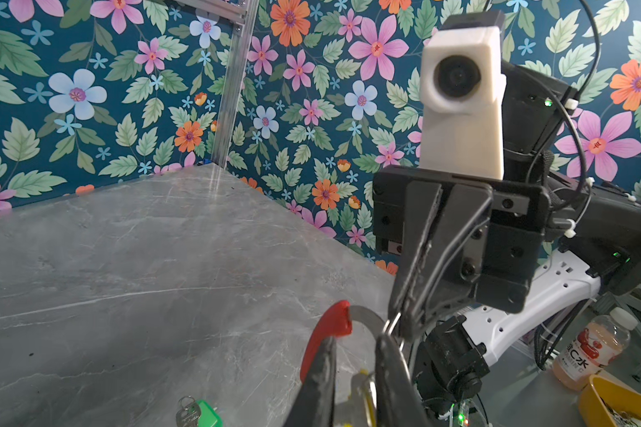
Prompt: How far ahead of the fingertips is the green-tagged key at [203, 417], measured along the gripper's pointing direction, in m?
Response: Approx. 0.133 m.

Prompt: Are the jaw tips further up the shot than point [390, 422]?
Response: Yes.

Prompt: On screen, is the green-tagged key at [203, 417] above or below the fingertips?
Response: The green-tagged key at [203, 417] appears below the fingertips in the image.

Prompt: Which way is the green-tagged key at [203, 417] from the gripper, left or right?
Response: My answer: left.

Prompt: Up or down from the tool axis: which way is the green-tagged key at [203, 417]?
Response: It's down in the gripper's frame.

